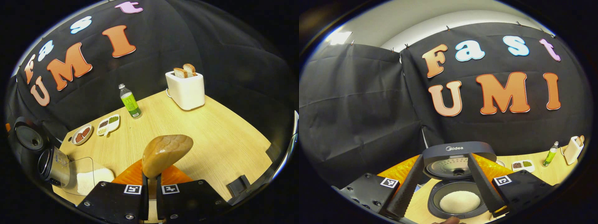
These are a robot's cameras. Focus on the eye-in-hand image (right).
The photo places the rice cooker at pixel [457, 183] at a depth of 12.4 inches.
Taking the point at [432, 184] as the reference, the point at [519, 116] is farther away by 4.6 inches.
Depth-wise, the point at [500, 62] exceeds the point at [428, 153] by 12.8 inches.
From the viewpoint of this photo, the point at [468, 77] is 27.3 inches away.
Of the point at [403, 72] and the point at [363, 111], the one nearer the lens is the point at [363, 111].
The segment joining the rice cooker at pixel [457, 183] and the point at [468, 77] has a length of 29.5 inches.
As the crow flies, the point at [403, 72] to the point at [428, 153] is 45.4 inches.
